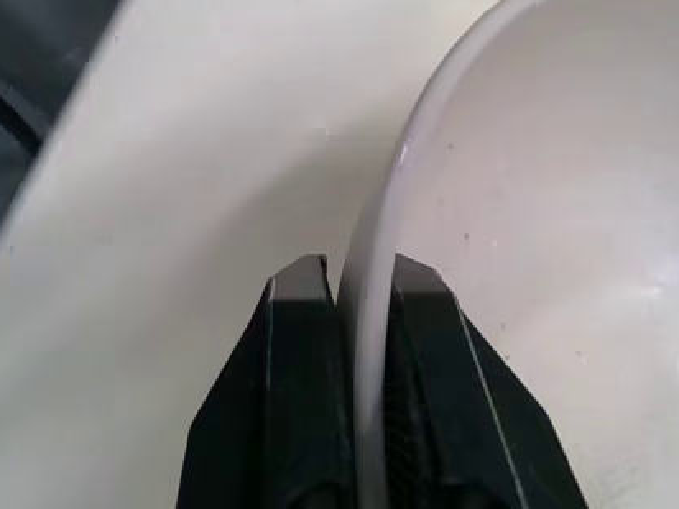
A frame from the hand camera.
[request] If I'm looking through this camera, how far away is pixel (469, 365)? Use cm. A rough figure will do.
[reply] Roughly 7 cm.
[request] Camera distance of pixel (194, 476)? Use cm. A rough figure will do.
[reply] 6 cm, roughly.
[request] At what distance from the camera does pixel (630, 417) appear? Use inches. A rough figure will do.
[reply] The camera is 5 in from pixel (630, 417).
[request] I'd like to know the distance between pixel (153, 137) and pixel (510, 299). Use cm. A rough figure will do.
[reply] About 10 cm.
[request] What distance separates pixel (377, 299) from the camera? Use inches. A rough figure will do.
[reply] Estimated at 3 in.
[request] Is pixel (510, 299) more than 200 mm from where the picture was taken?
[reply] Nope
